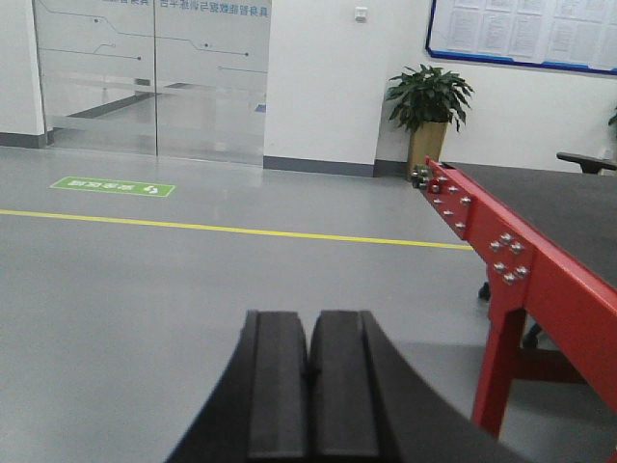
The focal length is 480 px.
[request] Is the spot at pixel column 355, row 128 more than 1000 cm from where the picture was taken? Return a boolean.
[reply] false
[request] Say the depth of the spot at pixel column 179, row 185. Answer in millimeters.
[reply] around 3321 mm
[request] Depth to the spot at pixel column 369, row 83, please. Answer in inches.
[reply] around 149.9 in
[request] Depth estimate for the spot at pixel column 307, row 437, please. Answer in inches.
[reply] around 3.3 in
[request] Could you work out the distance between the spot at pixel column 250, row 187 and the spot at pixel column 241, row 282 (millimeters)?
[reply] around 1436 mm
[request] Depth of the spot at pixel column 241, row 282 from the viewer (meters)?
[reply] around 2.079 m
